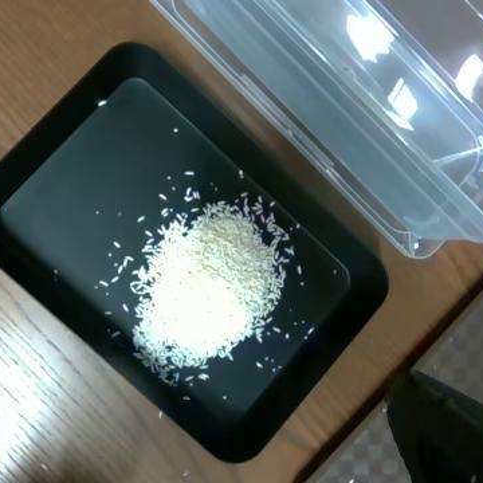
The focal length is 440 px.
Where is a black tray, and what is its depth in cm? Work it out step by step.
Pixel: (133, 132)
Edge pixels: (39, 123), (320, 377)
Size in pixels = √((320 − 39)² + (377 − 123)²) = 379 px
Physical size ≈ 29.5 cm
Depth = focal length × physical size ÷ size in pixels = 440 × 29.5 ÷ 379 = 34.2 cm
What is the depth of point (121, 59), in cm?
34.3
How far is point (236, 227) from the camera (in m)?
0.352
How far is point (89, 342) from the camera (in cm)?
32.7
